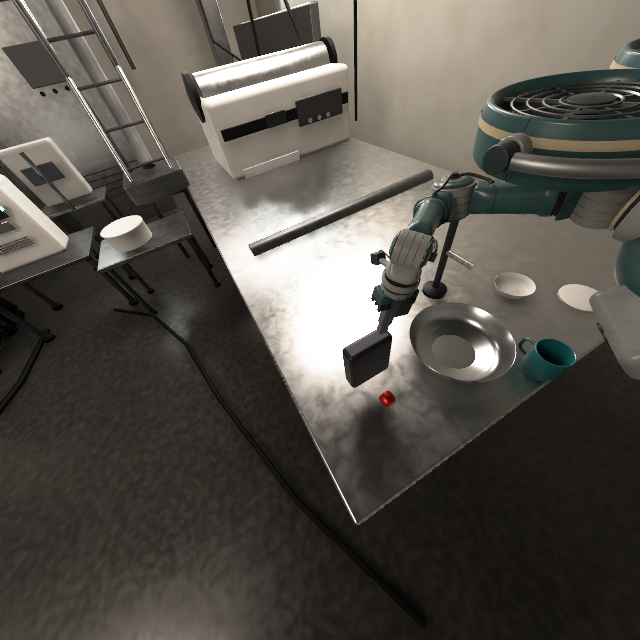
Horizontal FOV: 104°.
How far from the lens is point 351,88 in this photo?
125.86 inches

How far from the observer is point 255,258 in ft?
4.734

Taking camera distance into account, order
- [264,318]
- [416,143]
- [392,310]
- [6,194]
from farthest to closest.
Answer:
[416,143], [6,194], [264,318], [392,310]

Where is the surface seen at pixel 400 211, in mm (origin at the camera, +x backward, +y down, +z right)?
(-1537, -671, 498)

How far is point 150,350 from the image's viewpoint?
229.0 cm

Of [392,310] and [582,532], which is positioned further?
[582,532]

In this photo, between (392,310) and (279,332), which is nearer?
(392,310)

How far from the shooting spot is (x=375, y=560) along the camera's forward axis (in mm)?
1217

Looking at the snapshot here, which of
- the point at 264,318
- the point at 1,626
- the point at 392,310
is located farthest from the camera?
the point at 1,626

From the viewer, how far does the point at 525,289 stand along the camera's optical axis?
1.010m

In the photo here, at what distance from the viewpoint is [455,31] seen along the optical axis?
1962 millimetres

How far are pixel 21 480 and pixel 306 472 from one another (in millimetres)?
1994

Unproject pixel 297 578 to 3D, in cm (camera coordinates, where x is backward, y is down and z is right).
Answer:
(-121.7, 126.6, -11.0)

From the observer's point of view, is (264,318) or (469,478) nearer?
(264,318)

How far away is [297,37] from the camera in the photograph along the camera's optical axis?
258.5 centimetres

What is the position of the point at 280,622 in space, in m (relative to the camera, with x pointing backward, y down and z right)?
(-1.135, 1.382, -0.180)

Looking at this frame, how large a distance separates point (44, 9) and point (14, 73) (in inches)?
28.56

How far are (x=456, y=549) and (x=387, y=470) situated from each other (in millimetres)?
970

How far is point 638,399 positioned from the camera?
1.486 m

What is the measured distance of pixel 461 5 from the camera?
1.857 metres

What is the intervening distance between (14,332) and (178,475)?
2825 millimetres

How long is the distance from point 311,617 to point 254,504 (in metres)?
0.539

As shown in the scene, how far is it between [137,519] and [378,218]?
2305 mm
